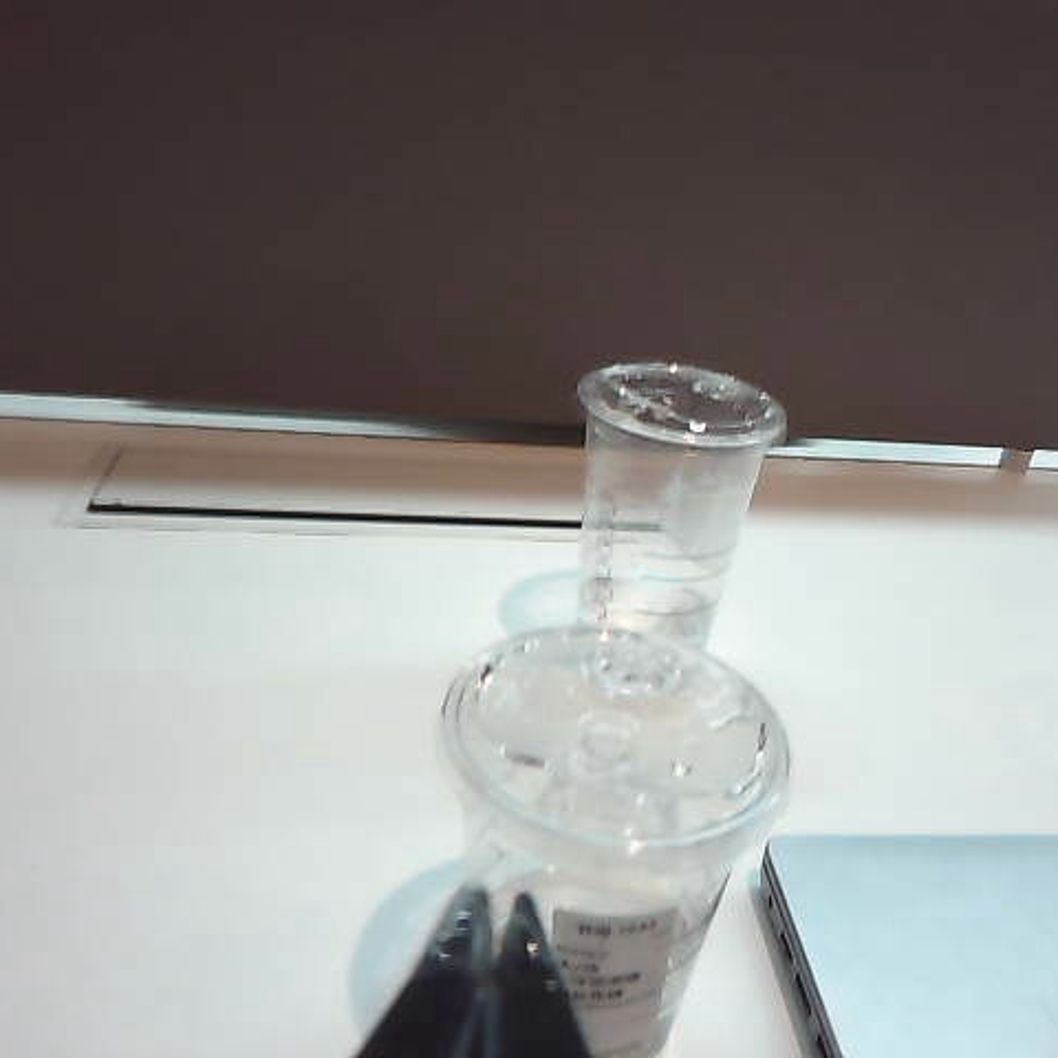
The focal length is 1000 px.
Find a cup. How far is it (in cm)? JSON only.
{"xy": [618, 761], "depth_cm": 25.5}
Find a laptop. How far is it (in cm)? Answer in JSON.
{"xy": [918, 946], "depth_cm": 34.7}
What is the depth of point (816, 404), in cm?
77.0
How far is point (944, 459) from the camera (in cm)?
84.8
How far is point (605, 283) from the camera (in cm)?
68.9
